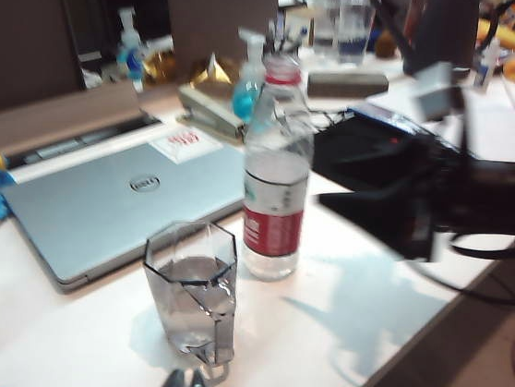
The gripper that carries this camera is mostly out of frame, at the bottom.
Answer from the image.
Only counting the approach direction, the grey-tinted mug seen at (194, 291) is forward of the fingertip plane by 19 cm.
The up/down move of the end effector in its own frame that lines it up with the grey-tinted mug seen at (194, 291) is 12 cm down.
